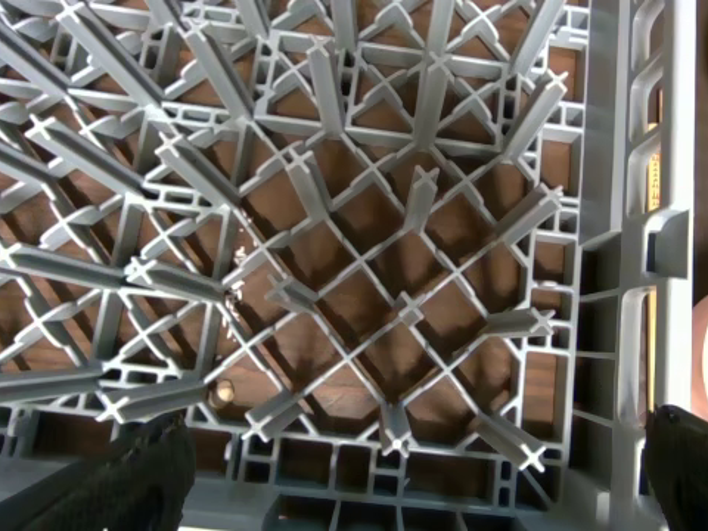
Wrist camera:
Am I supposed to move up or down in my camera frame to point at the grey plastic lattice dish rack at pixel x=70, y=74? Tell me briefly.
Up from the camera's view.
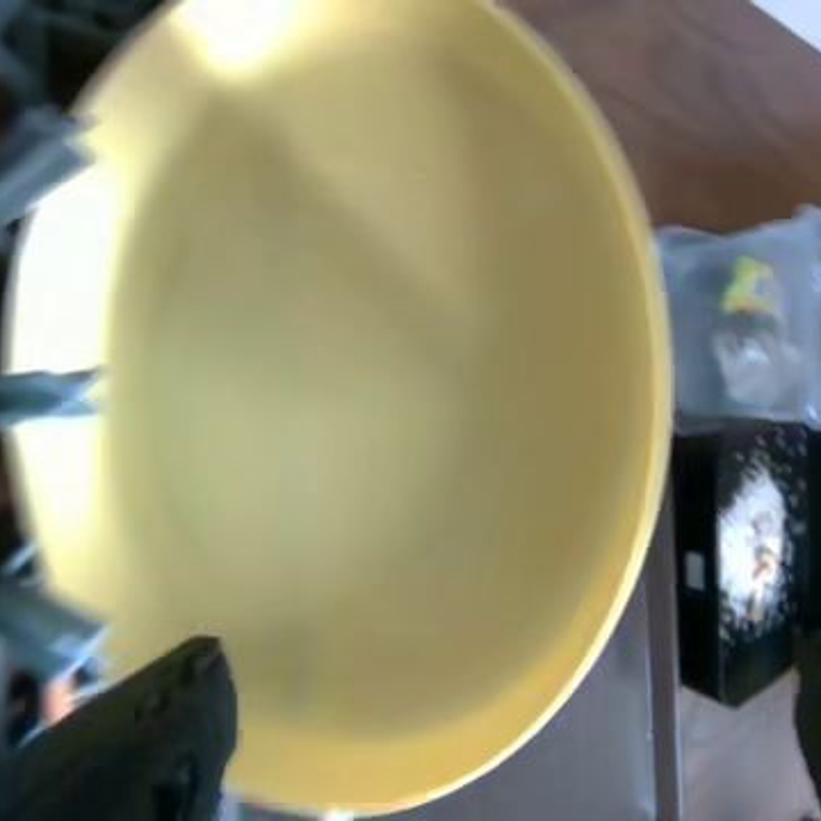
Am I supposed to move up or down in my camera frame to point at the pale yellow plate at pixel x=340, y=263? Tell me briefly.
Up from the camera's view.
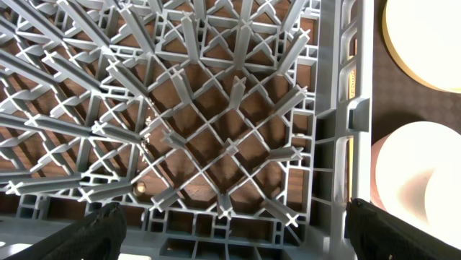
Am I supposed to move up or down in my camera frame to point at the grey plastic lattice dish rack at pixel x=66, y=35? Tell me briefly.
Up from the camera's view.
